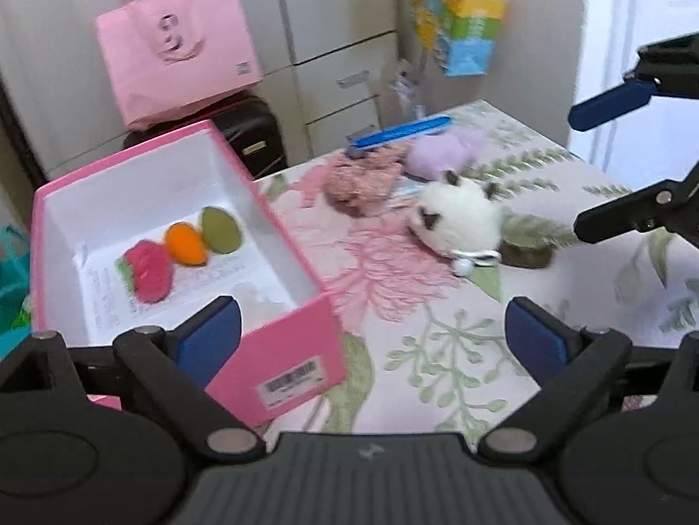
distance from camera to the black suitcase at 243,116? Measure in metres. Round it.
Depth: 0.99 metres.
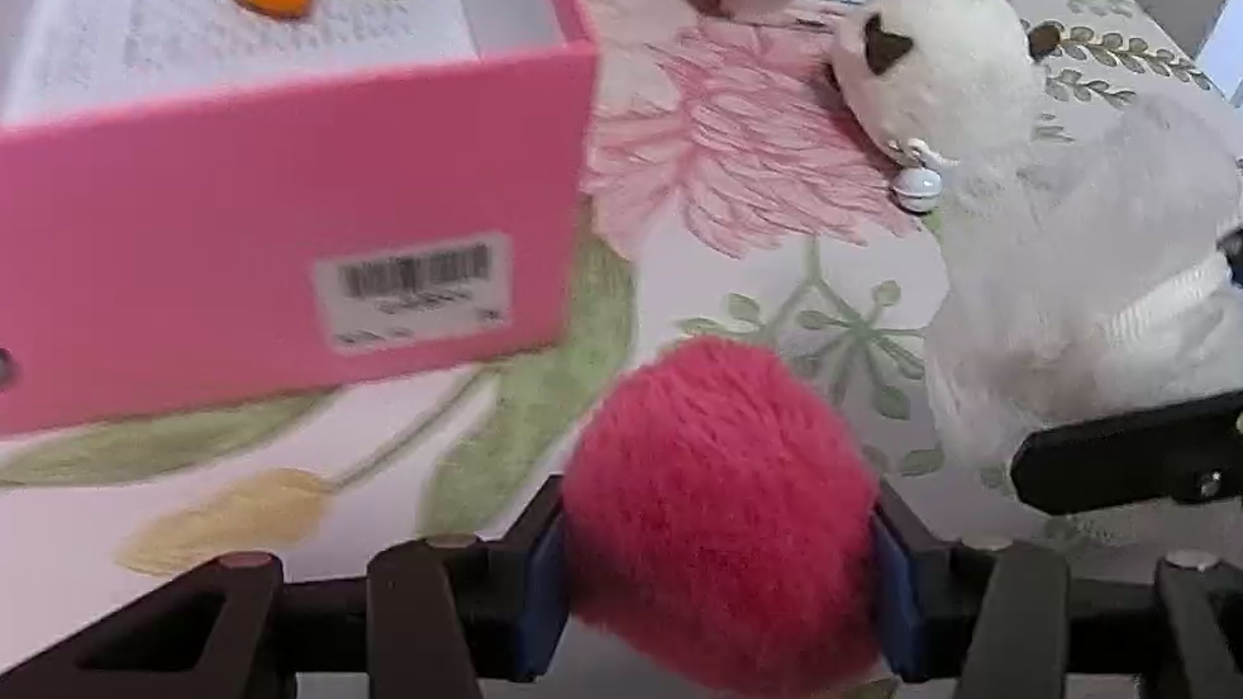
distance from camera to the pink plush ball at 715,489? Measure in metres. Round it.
Depth: 0.13 metres.
